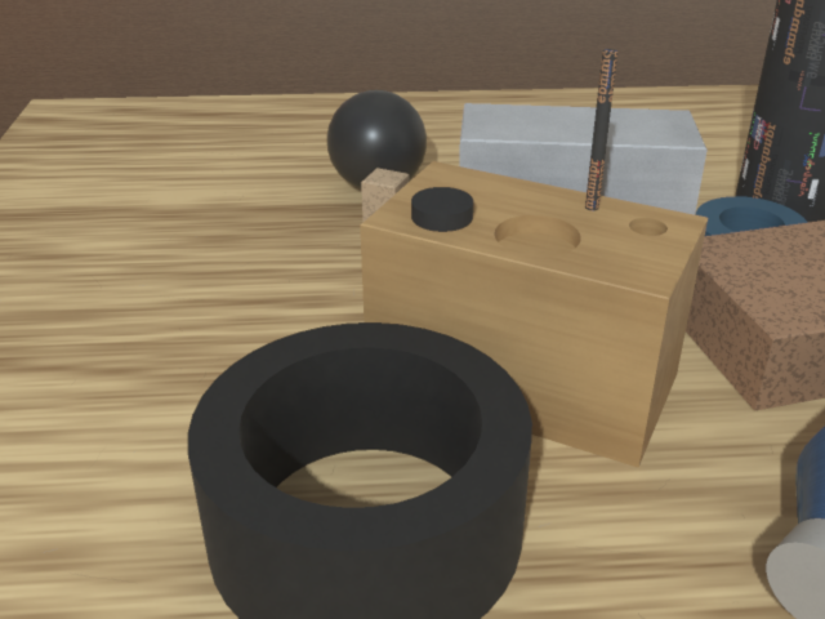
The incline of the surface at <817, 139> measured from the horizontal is 90 deg.
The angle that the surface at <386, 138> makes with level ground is 64 deg.
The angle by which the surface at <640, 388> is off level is 90 deg.
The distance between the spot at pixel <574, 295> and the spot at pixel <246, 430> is 12 cm.
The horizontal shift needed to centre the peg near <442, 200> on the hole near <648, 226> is 8 cm.
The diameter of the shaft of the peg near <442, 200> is 2 cm.
